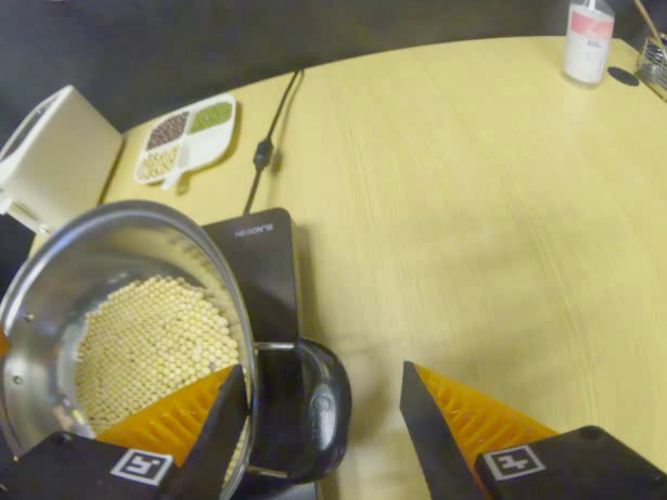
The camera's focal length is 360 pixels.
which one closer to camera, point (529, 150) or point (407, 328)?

Point (407, 328) is the nearer one.

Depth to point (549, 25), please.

Approximately 0.388 metres.

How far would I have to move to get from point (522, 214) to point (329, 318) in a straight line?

Estimated: 0.206 metres.

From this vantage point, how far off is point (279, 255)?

Its depth is about 0.263 metres.

